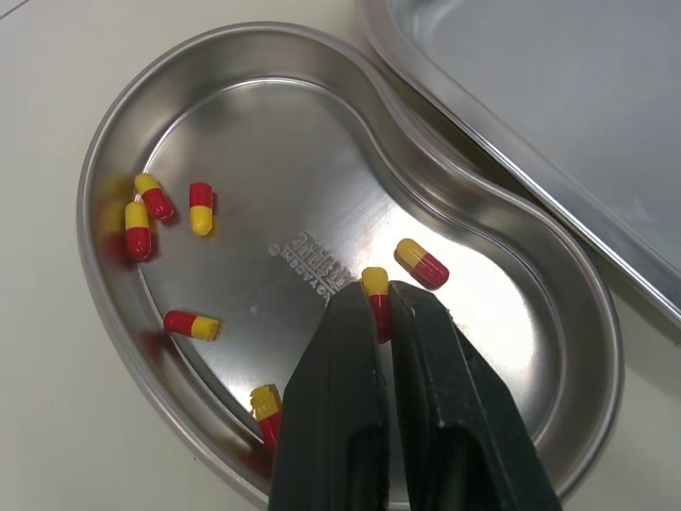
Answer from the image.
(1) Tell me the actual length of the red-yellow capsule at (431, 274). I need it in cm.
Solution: 2.0 centimetres
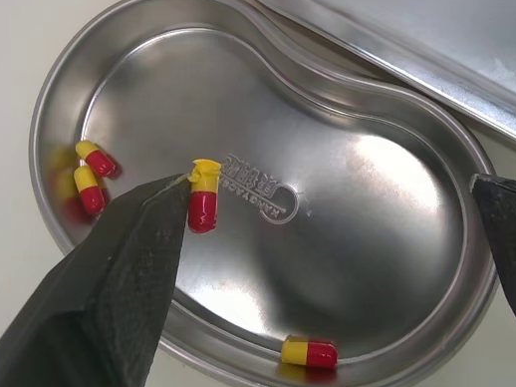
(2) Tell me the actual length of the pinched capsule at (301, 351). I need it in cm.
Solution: 1.9 centimetres
